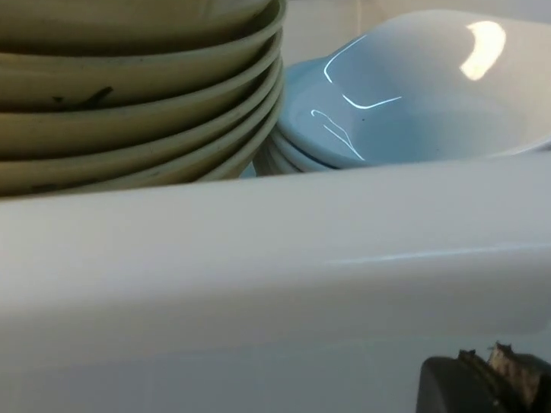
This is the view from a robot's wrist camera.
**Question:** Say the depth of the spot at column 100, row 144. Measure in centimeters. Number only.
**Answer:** 21.6

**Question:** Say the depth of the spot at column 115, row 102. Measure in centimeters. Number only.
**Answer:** 21.3

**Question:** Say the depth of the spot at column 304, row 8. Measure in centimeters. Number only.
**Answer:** 60.9

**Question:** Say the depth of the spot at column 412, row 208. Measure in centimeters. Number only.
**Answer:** 13.0

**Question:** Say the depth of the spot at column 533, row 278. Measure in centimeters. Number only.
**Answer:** 12.1

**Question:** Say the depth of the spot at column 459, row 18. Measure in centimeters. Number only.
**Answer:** 36.0

